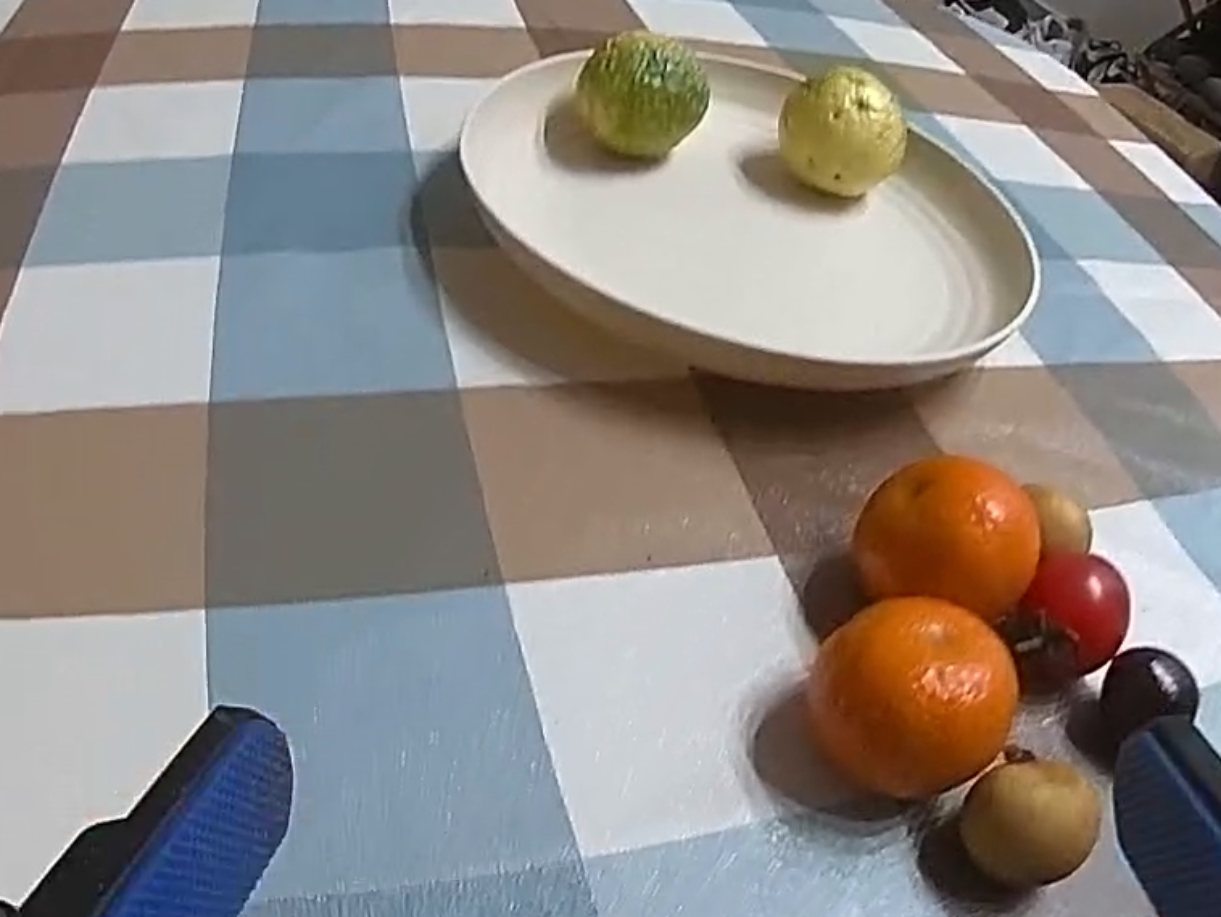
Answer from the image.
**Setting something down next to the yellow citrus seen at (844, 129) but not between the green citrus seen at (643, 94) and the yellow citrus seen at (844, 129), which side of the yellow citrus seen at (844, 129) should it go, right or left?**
right

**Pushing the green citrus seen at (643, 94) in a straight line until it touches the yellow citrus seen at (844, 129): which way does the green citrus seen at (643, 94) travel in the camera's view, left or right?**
right

